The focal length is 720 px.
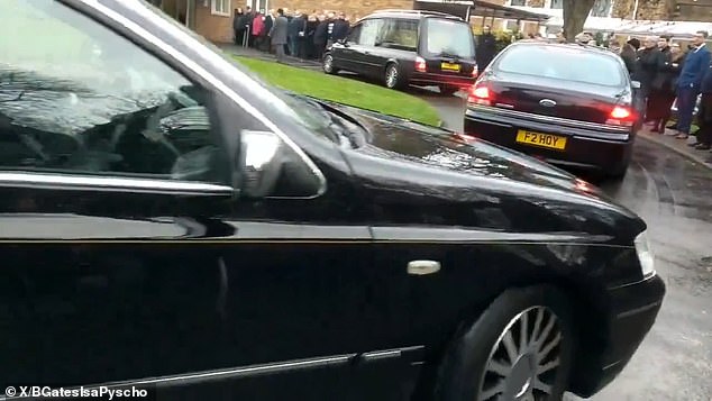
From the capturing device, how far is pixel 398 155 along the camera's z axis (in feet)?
8.20

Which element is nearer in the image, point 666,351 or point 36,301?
point 36,301

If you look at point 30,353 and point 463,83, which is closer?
point 30,353

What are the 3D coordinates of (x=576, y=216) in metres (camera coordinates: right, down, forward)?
(0.85, 0.06, 2.78)

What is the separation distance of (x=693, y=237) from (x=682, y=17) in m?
30.1

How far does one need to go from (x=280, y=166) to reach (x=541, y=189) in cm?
115

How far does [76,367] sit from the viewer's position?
1904 mm

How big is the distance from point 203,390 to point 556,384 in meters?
1.57

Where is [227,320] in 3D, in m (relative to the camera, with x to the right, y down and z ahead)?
(-0.37, 0.35, 2.08)

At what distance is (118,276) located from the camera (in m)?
1.89

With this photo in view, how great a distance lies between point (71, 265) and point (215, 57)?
722 millimetres

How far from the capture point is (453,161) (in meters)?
2.72

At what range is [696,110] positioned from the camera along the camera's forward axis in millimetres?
13953

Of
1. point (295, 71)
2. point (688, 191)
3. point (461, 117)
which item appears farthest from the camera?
point (295, 71)

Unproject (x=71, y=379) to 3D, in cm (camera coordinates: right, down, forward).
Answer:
(-75, 47, 190)

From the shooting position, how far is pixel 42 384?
6.11 feet

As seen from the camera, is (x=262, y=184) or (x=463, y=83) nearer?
(x=262, y=184)

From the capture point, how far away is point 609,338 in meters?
2.94

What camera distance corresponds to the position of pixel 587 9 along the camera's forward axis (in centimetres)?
2412

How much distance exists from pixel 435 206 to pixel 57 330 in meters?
1.19

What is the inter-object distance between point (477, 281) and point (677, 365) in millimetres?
2035

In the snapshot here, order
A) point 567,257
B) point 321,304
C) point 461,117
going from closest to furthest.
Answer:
1. point 321,304
2. point 567,257
3. point 461,117

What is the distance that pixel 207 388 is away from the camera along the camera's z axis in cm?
207
